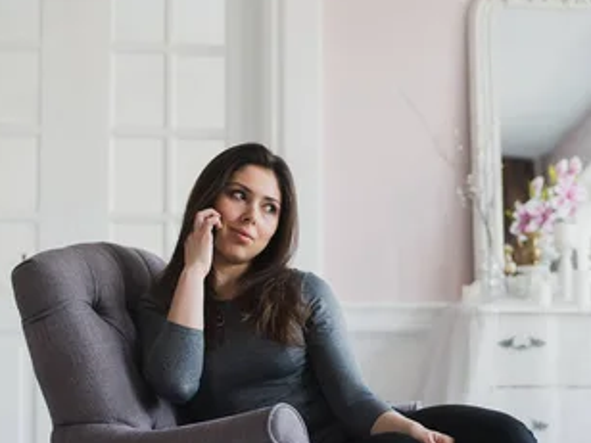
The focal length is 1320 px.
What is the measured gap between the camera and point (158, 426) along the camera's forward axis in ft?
7.73

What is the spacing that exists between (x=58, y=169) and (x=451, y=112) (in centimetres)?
117

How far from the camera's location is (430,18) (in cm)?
394

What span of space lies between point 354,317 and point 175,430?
1.78m

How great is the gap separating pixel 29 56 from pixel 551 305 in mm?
1687

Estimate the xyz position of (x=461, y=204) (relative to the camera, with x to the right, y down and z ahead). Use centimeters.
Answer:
(49, -5, 390)

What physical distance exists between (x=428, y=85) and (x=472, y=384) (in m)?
0.99

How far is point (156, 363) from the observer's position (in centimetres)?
230

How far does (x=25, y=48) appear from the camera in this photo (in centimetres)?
393

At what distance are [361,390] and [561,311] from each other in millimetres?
1255

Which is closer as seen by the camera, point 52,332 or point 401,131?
point 52,332

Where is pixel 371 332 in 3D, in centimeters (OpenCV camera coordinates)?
(22, 33, 384)

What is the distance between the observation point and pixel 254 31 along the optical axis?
13.0 ft

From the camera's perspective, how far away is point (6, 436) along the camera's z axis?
3.81 m

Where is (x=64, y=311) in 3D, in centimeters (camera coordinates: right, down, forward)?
(-39, 15, 223)

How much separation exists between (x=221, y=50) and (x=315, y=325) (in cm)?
174

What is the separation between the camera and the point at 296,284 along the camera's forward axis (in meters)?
2.41

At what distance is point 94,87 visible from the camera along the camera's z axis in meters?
3.92

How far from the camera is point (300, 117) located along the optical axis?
384cm

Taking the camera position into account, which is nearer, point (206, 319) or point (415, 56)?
point (206, 319)

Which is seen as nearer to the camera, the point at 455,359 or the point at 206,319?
the point at 206,319
